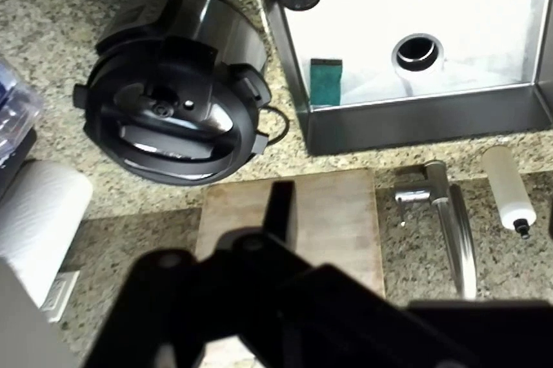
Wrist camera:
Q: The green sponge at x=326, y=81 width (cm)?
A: 6.4 cm.
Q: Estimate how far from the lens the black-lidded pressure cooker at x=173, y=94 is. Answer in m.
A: 0.577 m.
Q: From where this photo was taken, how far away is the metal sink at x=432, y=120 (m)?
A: 0.986 m.
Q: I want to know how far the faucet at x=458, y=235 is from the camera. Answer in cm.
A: 85.2 cm.
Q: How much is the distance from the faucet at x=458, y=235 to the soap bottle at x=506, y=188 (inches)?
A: 6.7 in.
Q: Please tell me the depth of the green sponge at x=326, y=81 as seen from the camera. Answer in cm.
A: 96.9 cm.
